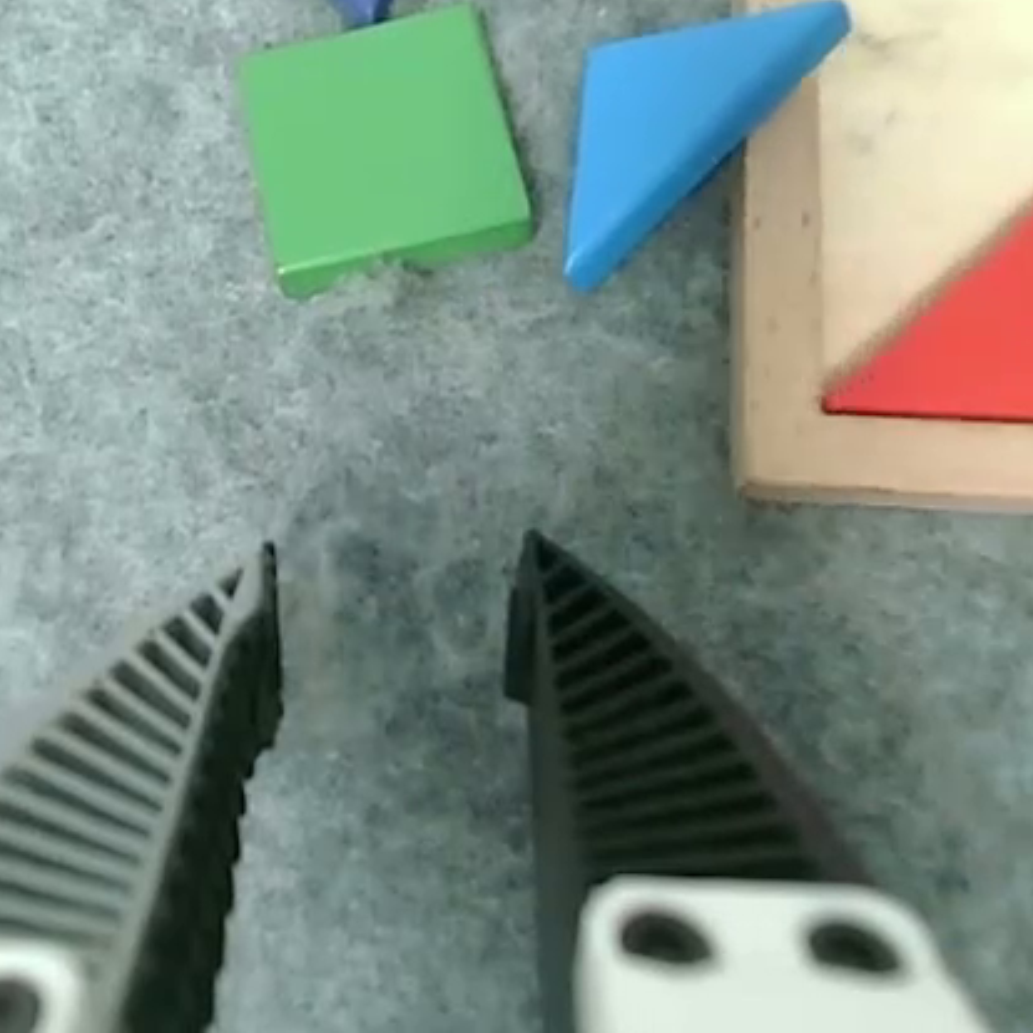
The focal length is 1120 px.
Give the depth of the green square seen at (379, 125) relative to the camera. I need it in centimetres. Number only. 15.5
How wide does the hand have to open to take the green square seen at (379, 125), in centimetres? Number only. 3.5
